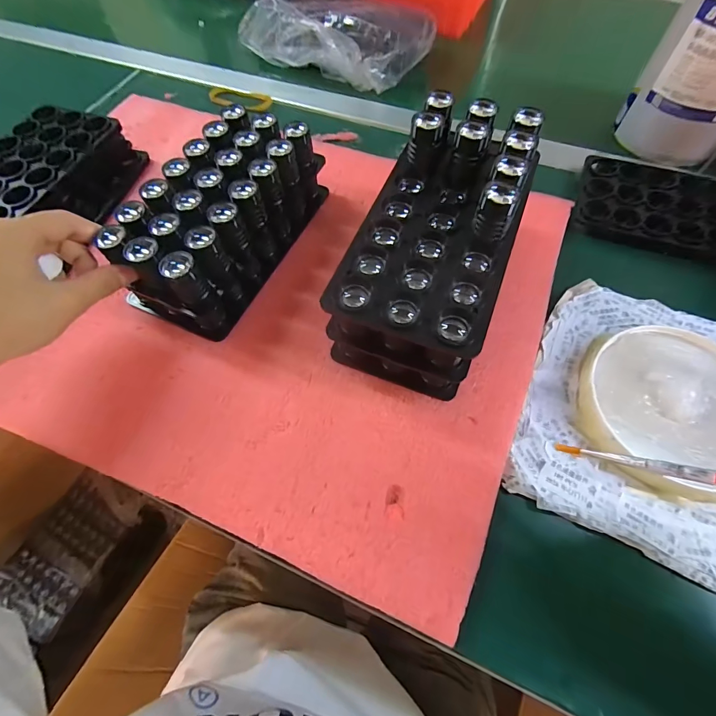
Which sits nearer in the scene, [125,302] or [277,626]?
[125,302]

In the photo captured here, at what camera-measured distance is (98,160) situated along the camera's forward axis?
1.185 ft

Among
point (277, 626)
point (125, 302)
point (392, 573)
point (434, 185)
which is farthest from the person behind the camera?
point (277, 626)

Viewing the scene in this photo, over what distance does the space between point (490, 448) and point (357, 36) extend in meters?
0.494

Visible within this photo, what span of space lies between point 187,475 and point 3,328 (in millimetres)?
140

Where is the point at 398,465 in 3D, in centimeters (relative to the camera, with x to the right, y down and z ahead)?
(2.8, 7.3, 25.0)

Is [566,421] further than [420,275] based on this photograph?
Yes

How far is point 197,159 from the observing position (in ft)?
0.992

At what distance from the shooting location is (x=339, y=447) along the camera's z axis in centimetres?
25.6

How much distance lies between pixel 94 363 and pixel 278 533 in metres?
0.200

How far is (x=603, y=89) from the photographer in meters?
0.500

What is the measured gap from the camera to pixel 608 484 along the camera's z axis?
24.6cm

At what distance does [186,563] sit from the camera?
64.2 centimetres

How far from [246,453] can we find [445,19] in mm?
641

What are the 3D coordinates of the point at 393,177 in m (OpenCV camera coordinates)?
(0.027, -0.136, 0.277)

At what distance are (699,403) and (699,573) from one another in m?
0.109

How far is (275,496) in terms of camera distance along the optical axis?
0.243 metres

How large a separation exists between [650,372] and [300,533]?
270 millimetres

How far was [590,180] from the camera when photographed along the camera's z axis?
35.9cm

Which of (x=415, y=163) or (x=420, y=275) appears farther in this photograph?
(x=415, y=163)

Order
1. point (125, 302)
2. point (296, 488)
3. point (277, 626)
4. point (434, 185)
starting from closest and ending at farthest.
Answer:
point (296, 488), point (434, 185), point (125, 302), point (277, 626)

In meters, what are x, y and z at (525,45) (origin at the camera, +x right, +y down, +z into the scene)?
(0.234, -0.436, 0.512)

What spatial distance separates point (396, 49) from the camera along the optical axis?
43.4 centimetres
